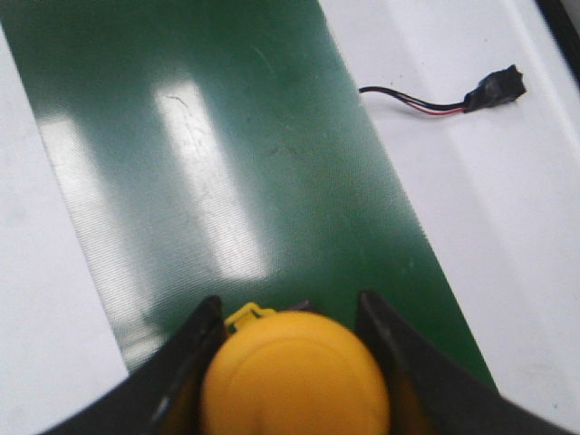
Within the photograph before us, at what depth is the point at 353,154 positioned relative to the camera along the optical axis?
0.709ft

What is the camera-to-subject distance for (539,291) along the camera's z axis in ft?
0.941

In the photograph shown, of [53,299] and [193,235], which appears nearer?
[193,235]

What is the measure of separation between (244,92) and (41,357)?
0.606 ft

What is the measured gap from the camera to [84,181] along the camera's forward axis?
20.2 cm

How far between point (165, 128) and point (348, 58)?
14.6 cm

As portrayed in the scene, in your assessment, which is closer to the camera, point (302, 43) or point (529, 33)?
point (302, 43)

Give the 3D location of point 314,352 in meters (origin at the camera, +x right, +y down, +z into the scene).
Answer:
(0.006, 0.029, 0.089)

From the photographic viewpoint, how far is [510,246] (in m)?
0.290

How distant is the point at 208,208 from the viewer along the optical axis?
0.205m

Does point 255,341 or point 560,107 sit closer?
point 255,341

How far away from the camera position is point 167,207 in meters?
0.203

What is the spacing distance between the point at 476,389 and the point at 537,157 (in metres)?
0.277

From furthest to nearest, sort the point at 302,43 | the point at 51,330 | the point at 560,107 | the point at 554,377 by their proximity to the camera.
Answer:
the point at 560,107
the point at 554,377
the point at 51,330
the point at 302,43

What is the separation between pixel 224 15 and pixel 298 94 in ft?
0.178

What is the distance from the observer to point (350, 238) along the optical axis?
0.208 metres

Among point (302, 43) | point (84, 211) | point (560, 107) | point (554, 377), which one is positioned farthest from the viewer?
point (560, 107)

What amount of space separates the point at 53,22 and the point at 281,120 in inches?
4.66

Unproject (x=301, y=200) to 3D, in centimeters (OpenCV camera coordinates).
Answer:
(0.7, -0.3, 21.1)

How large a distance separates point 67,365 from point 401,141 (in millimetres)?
241

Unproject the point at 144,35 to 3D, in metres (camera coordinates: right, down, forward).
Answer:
(-0.069, -0.083, 0.218)

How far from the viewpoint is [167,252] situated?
20.0 cm

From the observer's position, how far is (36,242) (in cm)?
26.2
